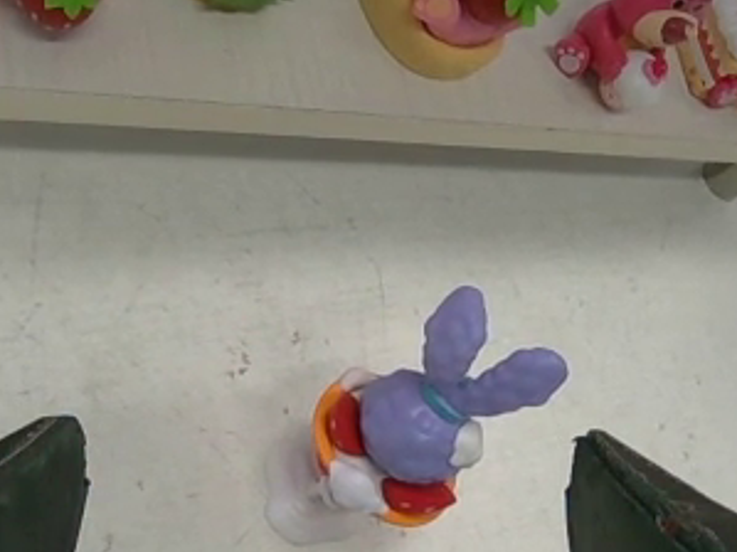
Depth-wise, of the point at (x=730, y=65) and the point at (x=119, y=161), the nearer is the point at (x=119, y=161).
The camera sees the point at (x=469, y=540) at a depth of 351 millimetres.
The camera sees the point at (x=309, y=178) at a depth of 381 millimetres.
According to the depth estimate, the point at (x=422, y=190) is 408 millimetres from the camera.
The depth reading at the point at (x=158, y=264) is 333 millimetres.
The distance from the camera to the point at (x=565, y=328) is 418 millimetres.
